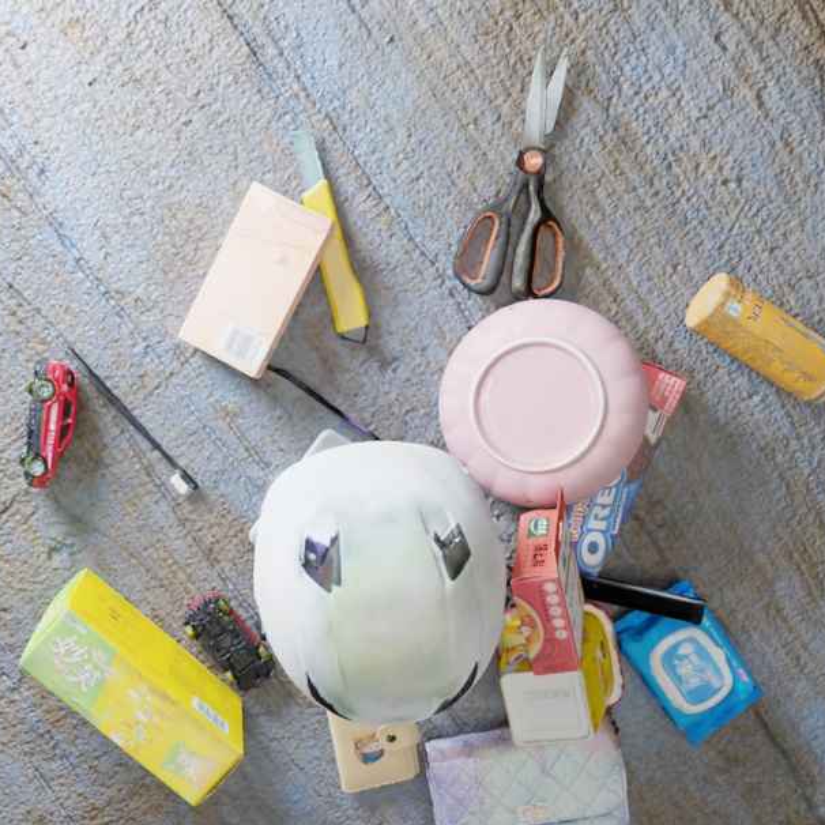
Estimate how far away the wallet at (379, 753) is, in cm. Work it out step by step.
Opposite edges: (334, 754), (419, 754)
Real size across the line of sight ≈ 8.4 cm
Size in pixels = 419 - 334 = 85 px
Focal length ≈ 1250 px
Distance from the camera = focal length · real size / size in pixels = 1250 · 8.4 / 85 = 123.5 cm
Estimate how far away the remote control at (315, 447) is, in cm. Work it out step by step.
Opposite edges: (343, 435), (247, 535)
Real size across the line of sight ≈ 13.3 cm
Size in pixels = √((343 - 247)² + (535 - 435)²) = 139 px
Distance from the camera = focal length · real size / size in pixels = 1250 · 13.3 / 139 = 119.6 cm
